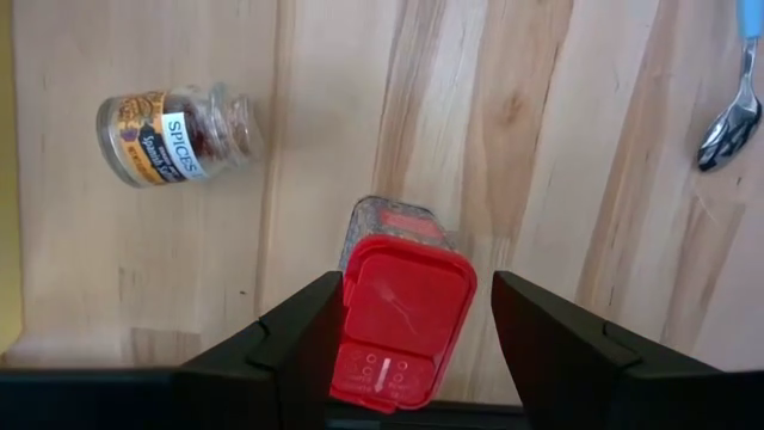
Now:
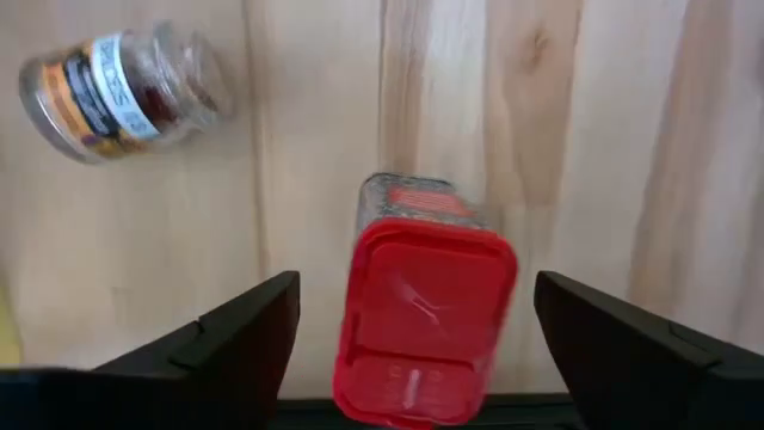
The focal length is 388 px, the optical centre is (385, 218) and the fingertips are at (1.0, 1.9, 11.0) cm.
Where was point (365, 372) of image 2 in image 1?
[347, 357]
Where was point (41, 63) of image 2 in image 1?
[117, 105]
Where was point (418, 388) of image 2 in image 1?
[387, 375]
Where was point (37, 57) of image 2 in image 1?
[115, 99]
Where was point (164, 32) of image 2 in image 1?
[220, 91]
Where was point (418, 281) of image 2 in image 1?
[397, 286]
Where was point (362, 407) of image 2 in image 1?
[341, 387]
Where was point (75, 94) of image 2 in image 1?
[142, 134]
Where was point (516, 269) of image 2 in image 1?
[476, 286]
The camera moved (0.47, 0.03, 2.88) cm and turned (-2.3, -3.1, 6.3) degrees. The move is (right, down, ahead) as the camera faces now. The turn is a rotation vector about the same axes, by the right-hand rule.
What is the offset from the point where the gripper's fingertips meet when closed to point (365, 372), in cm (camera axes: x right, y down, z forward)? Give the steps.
In image 1: (347, 357)
Lens distortion: small
Corrected for the turn = (347, 357) rotated by (2.3, 3.1, -6.3) degrees = (383, 341)
Parallax in y = 341 - 372 = -31 px
Pixels from centre = 341 - 218 = 123 px
Depth = (focal length * move down - pixels from centre * move ahead) / parallax = (388 * 0.03 - 123 * 2.88) / (-31) = (11.64 - 354.24) / (-31) = -342.6 / (-31) = 11.1 cm
Right of the camera = (x - centre x) * depth / focal length = (365 - 385) * 11.1 / 388 = -0.6 cm
Down from the camera = (y - centre y) * depth / focal length = (372 - 218) * 11.1 / 388 = 4.4 cm
Offset = (right, down, depth) - fingertips = (-0.6, 4.4, 11.1) - (1.0, 1.9, 11.0) = (-1.6, 2.5, 0.1) cm
Between the fingers? no
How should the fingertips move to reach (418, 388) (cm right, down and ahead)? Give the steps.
In image 1: (387, 375)
Lens distortion: small
Corrected for the turn = (387, 375) rotated by (2.3, 3.1, -6.3) degrees = (424, 355)
Parallax in y = 355 - 388 = -33 px
Pixels from centre = 355 - 218 = 137 px
Depth = (focal length * move down - pixels from centre * move ahead) / parallax = (388 * 0.03 - 137 * 2.88) / (-33) = (11.64 - 394.56) / (-33) = -382.92 / (-33) = 11.6 cm
Right of the camera = (x - centre x) * depth / focal length = (418 - 385) * 11.6 / 388 = 1.0 cm
Down from the camera = (y - centre y) * depth / focal length = (388 - 218) * 11.6 / 388 = 5.1 cm
Offset = (right, down, depth) - fingertips = (1.0, 5.1, 11.6) - (1.0, 1.9, 11.0) = (0.0, 3.2, 0.6) cm
Between the fingers? no
